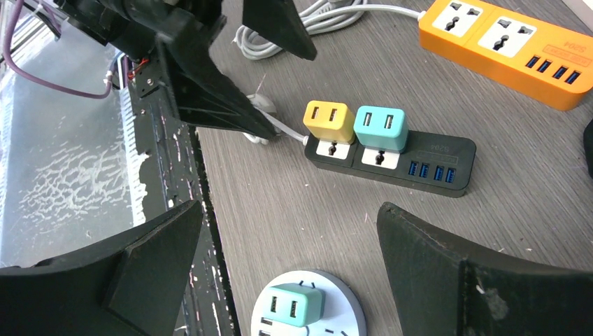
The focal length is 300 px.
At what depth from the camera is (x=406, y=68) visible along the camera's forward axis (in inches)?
13.23

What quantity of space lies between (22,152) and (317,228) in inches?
26.88

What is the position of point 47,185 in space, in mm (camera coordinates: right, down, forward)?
(-460, 26, 560)

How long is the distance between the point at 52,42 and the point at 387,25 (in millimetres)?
801

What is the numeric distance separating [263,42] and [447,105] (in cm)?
26.4

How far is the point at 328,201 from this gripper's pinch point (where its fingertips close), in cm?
18.7

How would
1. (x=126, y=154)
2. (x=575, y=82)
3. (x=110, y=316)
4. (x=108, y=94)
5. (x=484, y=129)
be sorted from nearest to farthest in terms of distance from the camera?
(x=110, y=316), (x=575, y=82), (x=484, y=129), (x=126, y=154), (x=108, y=94)

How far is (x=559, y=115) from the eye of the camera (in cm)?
26.4

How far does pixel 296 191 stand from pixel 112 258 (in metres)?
0.276

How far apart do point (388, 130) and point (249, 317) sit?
0.246 metres

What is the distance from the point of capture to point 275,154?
0.377 m

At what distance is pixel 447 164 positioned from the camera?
26.4cm

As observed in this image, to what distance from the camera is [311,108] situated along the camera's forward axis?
28.3 centimetres

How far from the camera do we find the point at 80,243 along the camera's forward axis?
0.477 m

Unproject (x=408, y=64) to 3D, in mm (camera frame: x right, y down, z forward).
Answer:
(129, -120, 336)

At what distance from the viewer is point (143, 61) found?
527 millimetres

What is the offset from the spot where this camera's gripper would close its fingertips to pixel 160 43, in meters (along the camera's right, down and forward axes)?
(-0.069, -0.088, 0.013)

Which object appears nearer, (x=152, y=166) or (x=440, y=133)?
(x=440, y=133)

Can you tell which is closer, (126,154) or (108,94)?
(126,154)

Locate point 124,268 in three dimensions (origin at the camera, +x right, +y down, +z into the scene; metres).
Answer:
(-0.047, 0.027, 0.083)

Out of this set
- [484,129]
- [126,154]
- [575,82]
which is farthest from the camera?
[126,154]

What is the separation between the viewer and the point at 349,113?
0.275 metres

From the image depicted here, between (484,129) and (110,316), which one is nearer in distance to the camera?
(110,316)

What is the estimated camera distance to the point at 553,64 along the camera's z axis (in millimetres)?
251

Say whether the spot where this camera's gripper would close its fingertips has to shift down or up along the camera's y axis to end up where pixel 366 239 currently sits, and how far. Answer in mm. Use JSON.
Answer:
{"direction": "down", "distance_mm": 50}

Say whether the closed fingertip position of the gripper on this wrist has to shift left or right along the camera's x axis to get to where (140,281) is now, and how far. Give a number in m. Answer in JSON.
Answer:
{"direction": "left", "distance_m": 0.043}

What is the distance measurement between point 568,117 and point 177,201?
440mm
